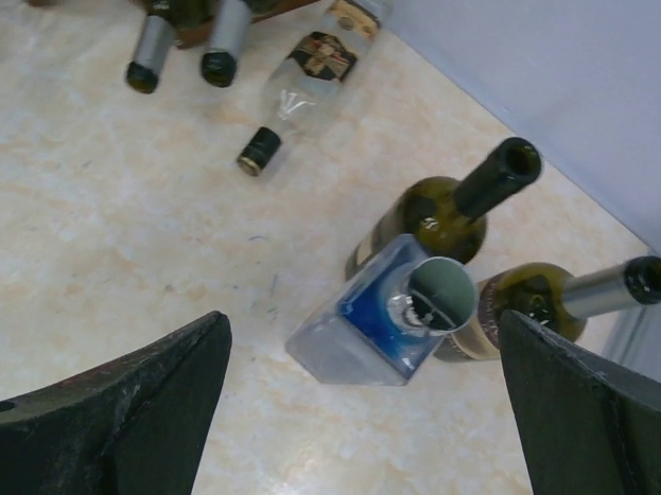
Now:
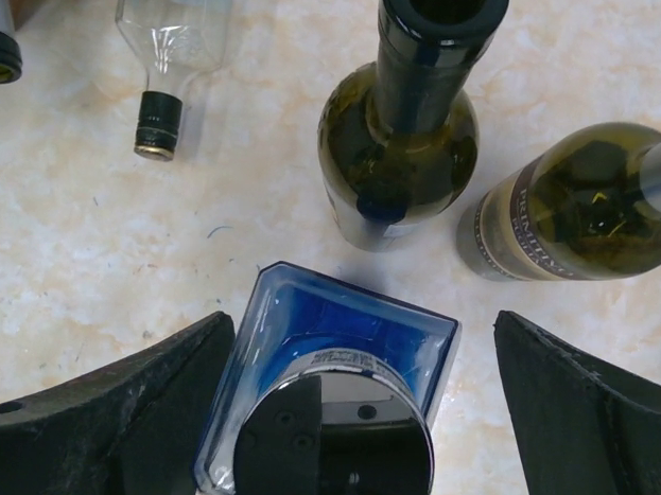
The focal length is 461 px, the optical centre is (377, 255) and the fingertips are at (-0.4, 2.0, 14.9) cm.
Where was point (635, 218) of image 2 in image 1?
[553, 316]
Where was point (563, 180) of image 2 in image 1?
[519, 286]
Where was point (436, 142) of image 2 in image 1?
[464, 229]
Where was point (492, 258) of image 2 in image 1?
[453, 335]
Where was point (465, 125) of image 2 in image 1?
[481, 232]
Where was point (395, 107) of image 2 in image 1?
[465, 198]
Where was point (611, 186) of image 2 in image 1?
[545, 293]
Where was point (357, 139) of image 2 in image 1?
[425, 209]
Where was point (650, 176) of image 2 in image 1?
[566, 292]
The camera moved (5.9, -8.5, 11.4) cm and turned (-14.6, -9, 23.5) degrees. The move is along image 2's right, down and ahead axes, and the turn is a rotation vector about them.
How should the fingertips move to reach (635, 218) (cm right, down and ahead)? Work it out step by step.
Same point in image 1: (553, 316)
Lens distortion: small
With the camera's turn undone = (553, 316) rotated by (14.6, 9, -23.5) degrees = (631, 102)
Disparity in y = 102 - 218 = -116 px
Pixels from centre = 102 - 255 = -153 px
Depth = (focal length * move down - pixels from centre * move ahead) / disparity = (461 * (-8.5) - (-153) * 11.4) / (-116) = (-3918.5 - (-1744.2)) / (-116) = -2174.3 / (-116) = 18.7 cm
Right of the camera = (x - centre x) * depth / focal length = (635 - 377) * 18.7 / 461 = 10.5 cm
Down from the camera = (y - centre y) * depth / focal length = (218 - 255) * 18.7 / 461 = -1.5 cm
Offset = (right, down, depth) - fingertips = (10.5, -1.5, 18.7) - (-0.4, 2.0, 14.9) = (10.9, -3.5, 3.8) cm
Between the fingers? no
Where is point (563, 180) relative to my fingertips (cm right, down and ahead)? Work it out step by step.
Same point in image 1: (519, 286)
Lens distortion: small
With the camera's turn undone = (519, 286) rotated by (14.6, 9, -23.5) degrees = (583, 87)
Disparity in y = 87 - 180 = -93 px
Pixels from centre = 87 - 255 = -168 px
Depth = (focal length * move down - pixels from centre * move ahead) / disparity = (461 * (-8.5) - (-168) * 11.4) / (-93) = (-3918.5 - (-1915.2)) / (-93) = -2003.3 / (-93) = 21.5 cm
Right of the camera = (x - centre x) * depth / focal length = (563 - 377) * 21.5 / 461 = 8.7 cm
Down from the camera = (y - centre y) * depth / focal length = (180 - 255) * 21.5 / 461 = -3.5 cm
Offset = (right, down, depth) - fingertips = (8.7, -3.5, 21.5) - (-0.4, 2.0, 14.9) = (9.1, -5.5, 6.6) cm
Between the fingers? no
